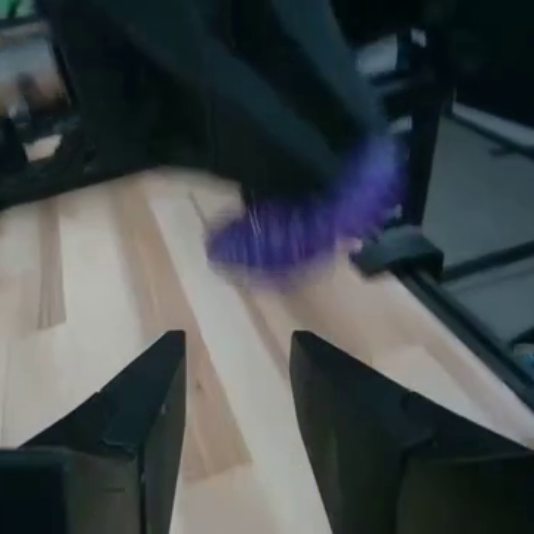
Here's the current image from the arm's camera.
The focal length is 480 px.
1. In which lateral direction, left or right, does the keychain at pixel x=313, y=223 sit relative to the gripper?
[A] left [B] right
B
